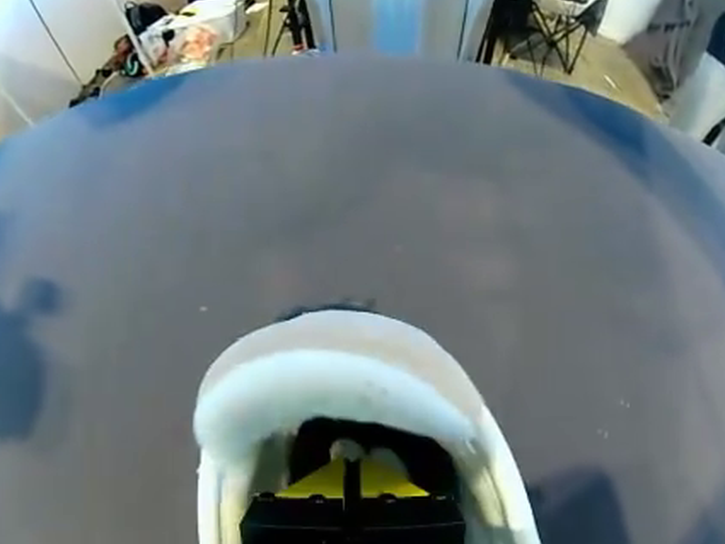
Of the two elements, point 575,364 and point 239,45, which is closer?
point 575,364

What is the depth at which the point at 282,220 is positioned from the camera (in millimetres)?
203

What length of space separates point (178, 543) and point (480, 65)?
0.41 meters

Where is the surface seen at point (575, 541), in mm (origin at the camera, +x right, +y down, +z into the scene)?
(112, 132, 121)

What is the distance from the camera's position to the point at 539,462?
14.2cm

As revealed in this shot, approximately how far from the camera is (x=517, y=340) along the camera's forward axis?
6.66 inches

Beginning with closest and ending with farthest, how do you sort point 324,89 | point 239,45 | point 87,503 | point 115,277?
1. point 87,503
2. point 115,277
3. point 324,89
4. point 239,45

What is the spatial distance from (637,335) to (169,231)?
29.4cm

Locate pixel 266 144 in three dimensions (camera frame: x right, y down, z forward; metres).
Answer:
(-0.064, -0.089, 0.232)

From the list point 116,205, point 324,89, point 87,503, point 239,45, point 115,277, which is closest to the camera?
point 87,503

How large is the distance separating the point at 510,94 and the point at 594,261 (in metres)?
0.16

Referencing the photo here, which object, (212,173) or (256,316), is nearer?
(256,316)

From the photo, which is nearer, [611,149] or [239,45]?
[611,149]

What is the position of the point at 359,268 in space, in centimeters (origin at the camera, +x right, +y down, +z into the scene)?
(-0.2, -0.2, 18.8)

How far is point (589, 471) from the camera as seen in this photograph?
13.7 centimetres

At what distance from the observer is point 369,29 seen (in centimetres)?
50.8

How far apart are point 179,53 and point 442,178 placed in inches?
81.89

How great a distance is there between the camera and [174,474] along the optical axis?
5.63 inches

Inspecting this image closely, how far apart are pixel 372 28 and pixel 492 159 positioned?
0.44m

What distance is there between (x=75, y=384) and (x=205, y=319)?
10.3cm

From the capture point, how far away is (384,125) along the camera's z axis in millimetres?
236

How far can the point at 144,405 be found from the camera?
6.25 inches

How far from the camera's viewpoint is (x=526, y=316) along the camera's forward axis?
17.4 cm
